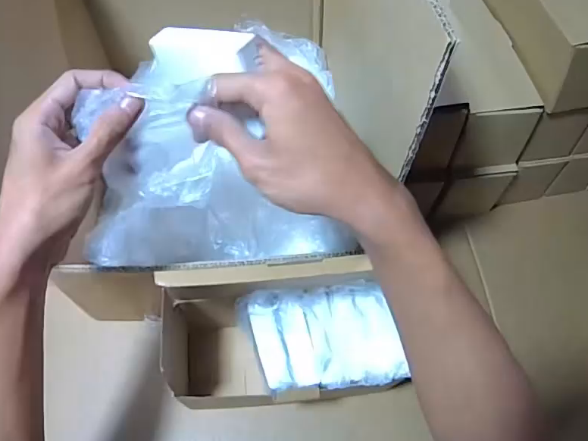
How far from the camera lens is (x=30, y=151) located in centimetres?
24.4

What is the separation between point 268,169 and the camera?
0.873ft

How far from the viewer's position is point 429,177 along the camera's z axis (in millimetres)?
522

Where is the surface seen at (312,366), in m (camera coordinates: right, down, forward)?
(0.021, 0.128, 0.403)

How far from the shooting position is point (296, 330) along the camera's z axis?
420 mm

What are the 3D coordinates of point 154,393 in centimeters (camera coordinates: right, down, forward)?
(-14.3, 19.0, 46.6)

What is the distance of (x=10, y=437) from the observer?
0.749ft

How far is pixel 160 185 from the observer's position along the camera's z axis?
306 millimetres

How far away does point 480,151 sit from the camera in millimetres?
508

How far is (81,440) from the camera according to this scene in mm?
428

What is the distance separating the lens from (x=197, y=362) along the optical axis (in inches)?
19.31

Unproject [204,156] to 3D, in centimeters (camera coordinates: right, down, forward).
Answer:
(-6.0, -4.3, 30.8)
